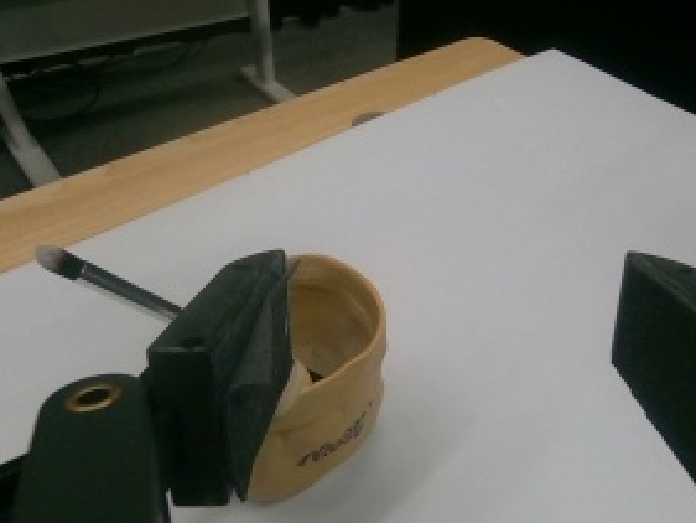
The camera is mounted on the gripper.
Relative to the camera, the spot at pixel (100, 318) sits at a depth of 31.0 centimetres.
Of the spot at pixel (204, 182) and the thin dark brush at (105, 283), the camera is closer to the thin dark brush at (105, 283).
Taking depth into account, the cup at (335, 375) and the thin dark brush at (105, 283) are 8.3 centimetres apart.
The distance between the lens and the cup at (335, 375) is 19.7 centimetres.
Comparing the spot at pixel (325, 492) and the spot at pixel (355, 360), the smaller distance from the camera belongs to the spot at pixel (355, 360).
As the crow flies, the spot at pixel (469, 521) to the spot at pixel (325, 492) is 6.5 centimetres.
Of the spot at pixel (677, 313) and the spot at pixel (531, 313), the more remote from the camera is the spot at pixel (531, 313).
